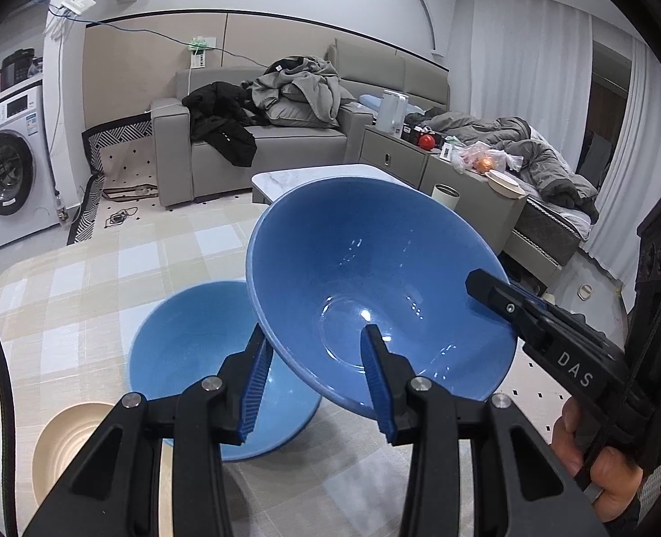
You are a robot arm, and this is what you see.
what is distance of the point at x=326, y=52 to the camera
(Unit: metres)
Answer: 2.236 m
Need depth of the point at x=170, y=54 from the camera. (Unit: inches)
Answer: 53.0 in
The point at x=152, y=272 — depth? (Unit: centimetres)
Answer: 49.8 cm
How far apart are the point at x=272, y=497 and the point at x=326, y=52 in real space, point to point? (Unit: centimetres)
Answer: 325.0 cm
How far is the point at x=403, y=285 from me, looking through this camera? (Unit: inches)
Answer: 9.3 in
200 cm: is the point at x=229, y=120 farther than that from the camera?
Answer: no
